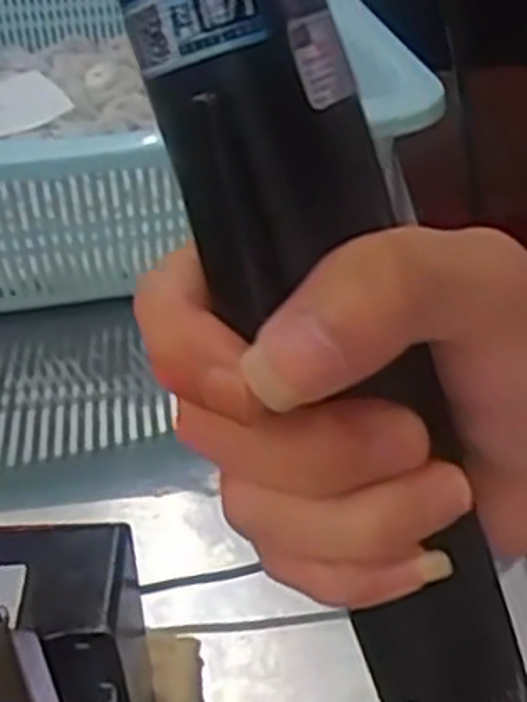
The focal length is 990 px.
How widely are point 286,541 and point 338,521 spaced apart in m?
0.014

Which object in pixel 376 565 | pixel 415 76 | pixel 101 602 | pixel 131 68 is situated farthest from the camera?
pixel 131 68

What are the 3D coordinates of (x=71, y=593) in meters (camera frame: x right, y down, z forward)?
(-0.048, 0.060, 0.252)

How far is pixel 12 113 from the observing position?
61.4cm

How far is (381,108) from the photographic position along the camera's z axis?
44.5cm

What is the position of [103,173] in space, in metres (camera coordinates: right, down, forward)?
(-0.067, -0.075, 0.426)

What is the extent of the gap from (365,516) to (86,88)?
1.690 feet

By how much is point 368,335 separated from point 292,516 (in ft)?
0.146

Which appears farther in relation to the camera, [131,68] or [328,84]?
[131,68]

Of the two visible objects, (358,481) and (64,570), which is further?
(64,570)

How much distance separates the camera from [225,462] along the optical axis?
0.202 m

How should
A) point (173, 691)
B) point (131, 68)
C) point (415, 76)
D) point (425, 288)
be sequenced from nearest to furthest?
point (425, 288), point (173, 691), point (415, 76), point (131, 68)

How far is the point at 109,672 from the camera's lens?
0.832 feet

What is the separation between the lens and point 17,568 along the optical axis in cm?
25.9

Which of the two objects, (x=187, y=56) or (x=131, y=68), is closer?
(x=187, y=56)

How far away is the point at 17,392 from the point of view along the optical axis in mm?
511

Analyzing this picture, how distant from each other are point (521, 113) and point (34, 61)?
0.767 meters

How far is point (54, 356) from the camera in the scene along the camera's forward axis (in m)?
0.509

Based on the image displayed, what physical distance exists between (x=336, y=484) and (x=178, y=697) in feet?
0.503

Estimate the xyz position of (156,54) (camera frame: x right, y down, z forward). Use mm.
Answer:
(-19, -54, 182)

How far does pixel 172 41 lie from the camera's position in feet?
0.587

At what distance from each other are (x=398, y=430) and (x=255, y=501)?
0.033m

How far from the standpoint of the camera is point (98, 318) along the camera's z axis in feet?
1.661
